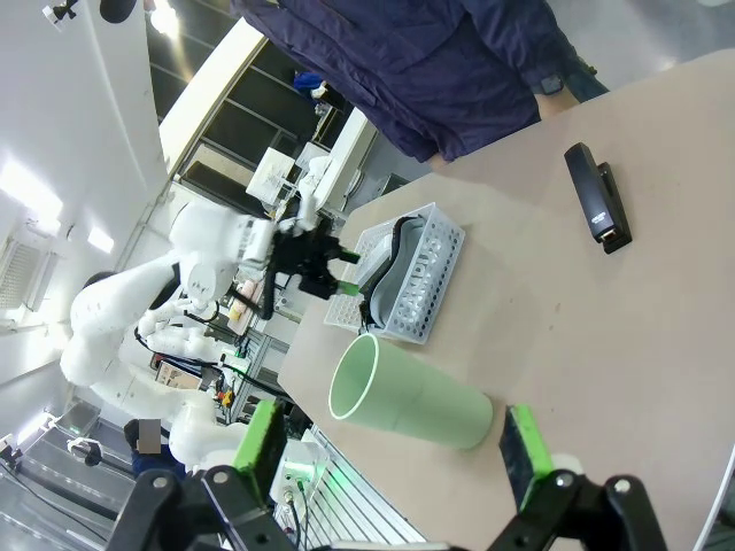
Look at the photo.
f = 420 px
What's the camera's distance to the cup near [409, 395]? Tell me briefly.
The cup near [409, 395] is at a depth of 36.6 centimetres.
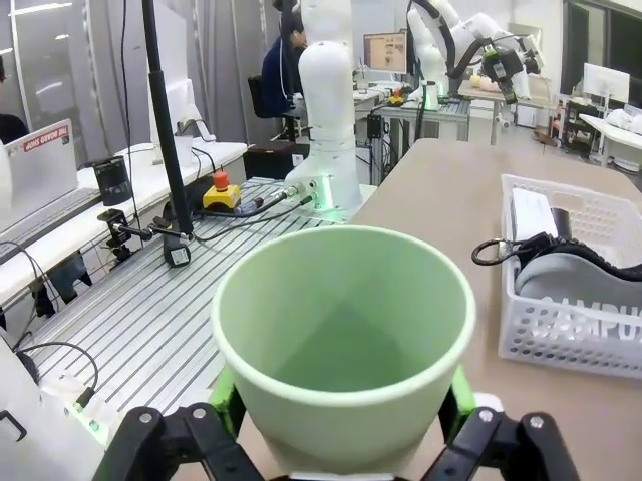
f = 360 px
What's the camera's distance to the point at [208, 122]? Tell me briefly.
The point at [208, 122] is at a depth of 328.0 centimetres.
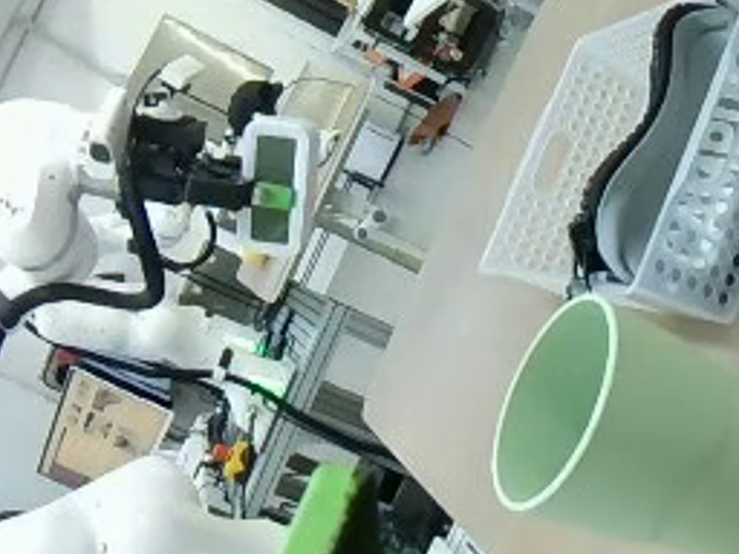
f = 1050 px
What's the camera's distance to the cup near [705, 454]? Tell me briefly.
The cup near [705, 454] is at a depth of 36.0 centimetres.
